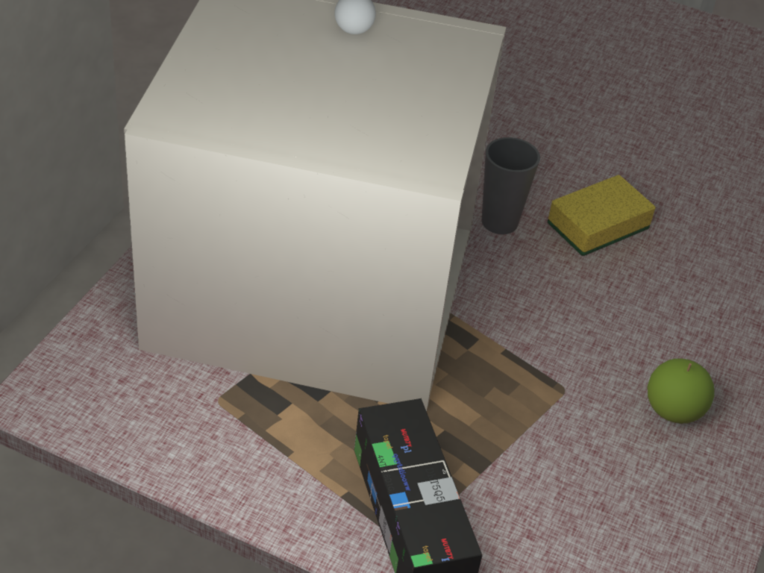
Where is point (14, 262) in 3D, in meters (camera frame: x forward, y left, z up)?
(2.609, 0.722, 0.046)

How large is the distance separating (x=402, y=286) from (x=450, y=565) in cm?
27.3

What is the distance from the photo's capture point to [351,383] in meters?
1.408

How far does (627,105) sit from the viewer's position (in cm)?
184.5

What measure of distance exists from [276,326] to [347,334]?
7.5cm

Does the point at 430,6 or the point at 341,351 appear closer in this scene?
the point at 341,351

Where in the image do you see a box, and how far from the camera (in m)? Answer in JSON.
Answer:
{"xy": [413, 491], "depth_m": 1.252}

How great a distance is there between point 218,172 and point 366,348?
25.1 cm

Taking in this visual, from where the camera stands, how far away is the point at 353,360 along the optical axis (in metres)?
1.384

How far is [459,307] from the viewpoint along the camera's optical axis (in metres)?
1.533

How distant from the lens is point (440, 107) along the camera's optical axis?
130.9 cm

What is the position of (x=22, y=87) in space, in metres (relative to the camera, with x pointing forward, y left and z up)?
(2.415, 0.654, 0.362)

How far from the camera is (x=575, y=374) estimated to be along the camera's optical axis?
147.2 centimetres

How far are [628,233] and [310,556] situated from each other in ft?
2.014

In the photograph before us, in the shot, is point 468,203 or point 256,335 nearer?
point 256,335

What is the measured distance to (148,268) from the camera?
4.442 ft

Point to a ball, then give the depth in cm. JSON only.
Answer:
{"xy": [355, 15], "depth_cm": 135.7}

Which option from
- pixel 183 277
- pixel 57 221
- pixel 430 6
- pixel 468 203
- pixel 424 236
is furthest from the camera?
pixel 57 221

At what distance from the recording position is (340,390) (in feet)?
4.660
